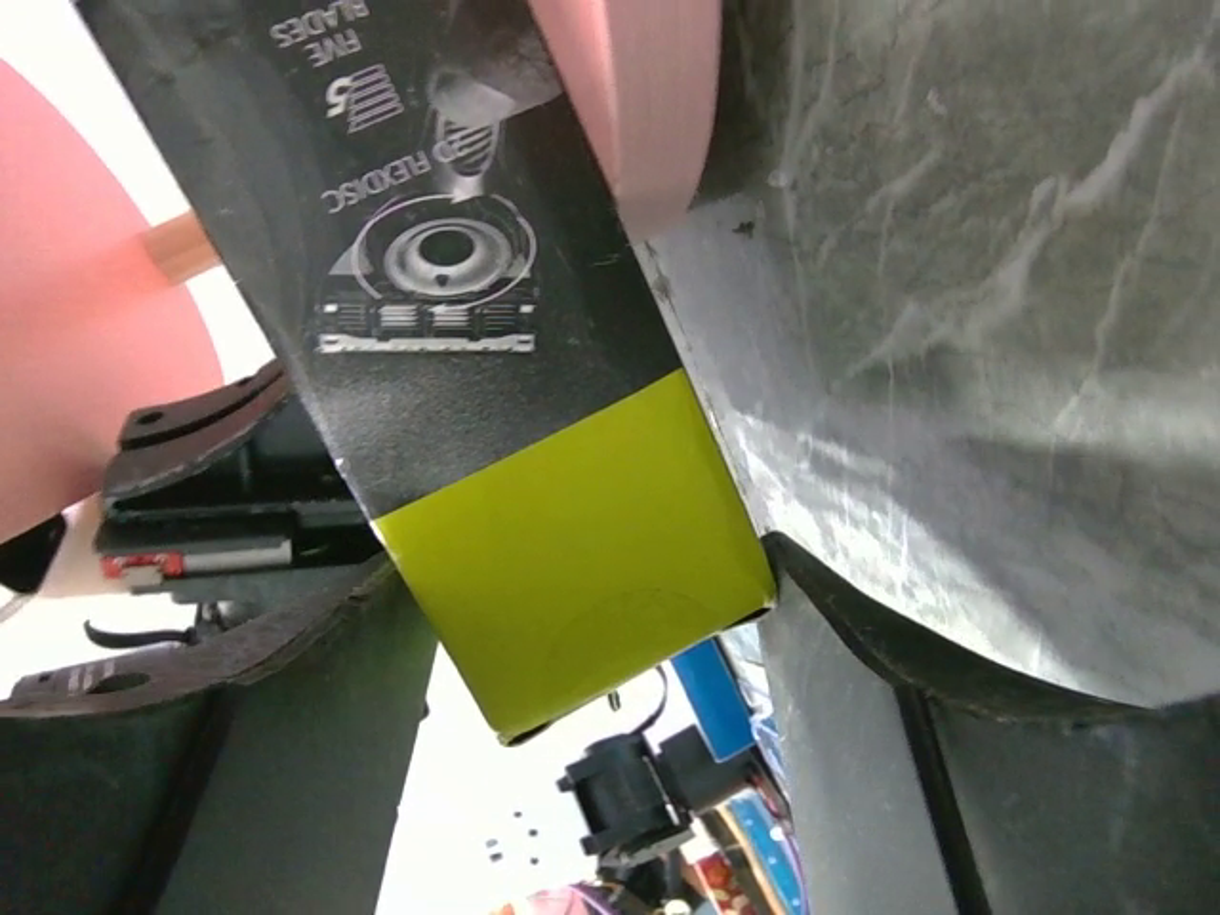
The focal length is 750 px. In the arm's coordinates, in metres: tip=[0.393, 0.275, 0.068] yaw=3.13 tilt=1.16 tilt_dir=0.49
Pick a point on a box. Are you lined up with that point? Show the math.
Box: at (553, 544)
Spot straight below the gripper: (834, 431)
Gap right in the image ≈ 0.001 m
Gap up in the image ≈ 0.031 m, after correcting for the viewing angle (in raw pixels, the point is below the landing spot)
Image right, in the arm's axes = (cos(yaw), sin(yaw)) = (cos(3.13), sin(3.13)) = (-1.000, 0.012)
Image up, in the arm's axes = (-sin(yaw), cos(yaw)) = (-0.012, -1.000)
Move = gap right × image right + gap up × image up = 0.001 × (-1.000, 0.012) + 0.031 × (-0.012, -1.000) = (-0.001, -0.031) m
Goal = tip + move = (0.393, 0.275) + (-0.001, -0.031) = (0.392, 0.244) m
Distance to move = √((-0.001)² + (-0.031)²) = 0.031 m
Lined up (within 0.02 m)? 0.031 ≥ 0.02, so no
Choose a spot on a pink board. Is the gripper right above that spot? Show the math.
Pink board: at (639, 96)
Spot straight below the gripper: (834, 431)
Gap right in the image ≈ -0.040 m
Gap up in the image ≈ 0.070 m
Image right, in the arm's axes = (cos(yaw), sin(yaw)) = (cos(3.13), sin(3.13)) = (-1.000, 0.012)
Image up, in the arm's axes = (-sin(yaw), cos(yaw)) = (-0.012, -1.000)
Move = gap right × image right + gap up × image up = -0.040 × (-1.000, 0.012) + 0.070 × (-0.012, -1.000) = (0.039, -0.070) m
Goal = tip + move = (0.393, 0.275) + (0.039, -0.070) = (0.432, 0.205) m
Distance to move = √(0.039² + (-0.070)²) = 0.080 m
Lined up (within 0.02 m)? 0.080 ≥ 0.02, so no
